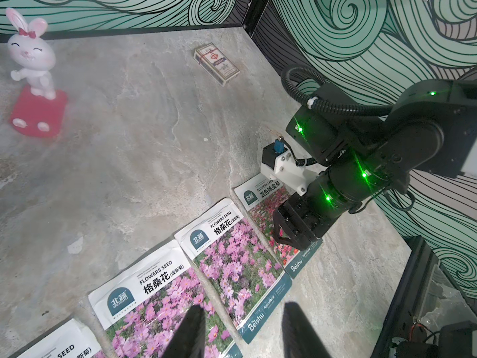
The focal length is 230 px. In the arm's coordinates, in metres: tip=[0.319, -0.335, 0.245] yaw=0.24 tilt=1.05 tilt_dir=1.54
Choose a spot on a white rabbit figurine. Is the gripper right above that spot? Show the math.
White rabbit figurine: pixel (30, 51)
Spot straight below the gripper: (165, 317)
Offset right in the picture ≈ -0.202 m
Offset up in the picture ≈ 0.250 m
Picture right, in the arm's axes = (cos(yaw), sin(yaw)) = (cos(0.24), sin(0.24)) = (0.971, 0.238)
Picture up, in the arm's axes = (-sin(yaw), cos(yaw)) = (-0.238, 0.971)
Move = offset right * picture right + offset up * picture up = -0.202 * (0.971, 0.238) + 0.250 * (-0.238, 0.971) = (-0.256, 0.195) m
Target = tip + move = (0.319, -0.335) + (-0.256, 0.195) = (0.063, -0.140) m
Distance to move = sqrt((-0.256)^2 + 0.195^2) = 0.322 m
Lined up (within 0.02 m)? 0.322 >= 0.02, so no
